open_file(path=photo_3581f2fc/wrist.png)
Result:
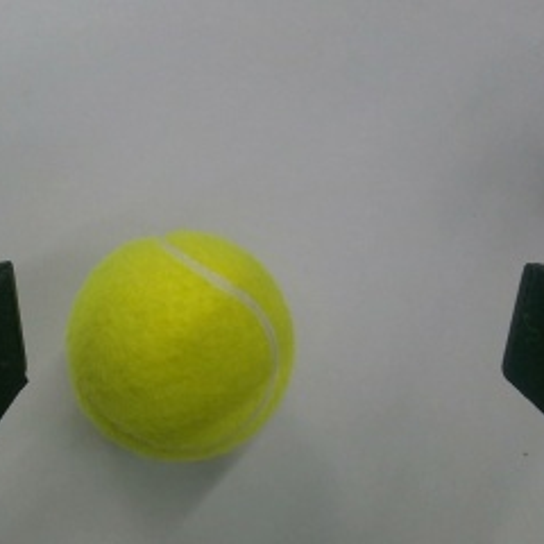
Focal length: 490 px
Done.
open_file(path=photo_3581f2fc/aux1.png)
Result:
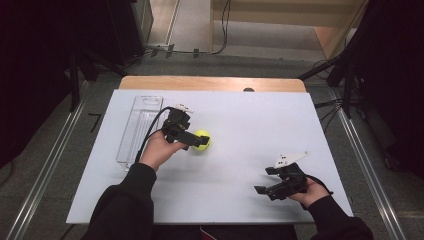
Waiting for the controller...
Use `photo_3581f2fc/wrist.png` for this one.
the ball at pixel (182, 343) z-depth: 11.8 cm
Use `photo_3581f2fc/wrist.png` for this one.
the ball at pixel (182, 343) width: 6.2 cm
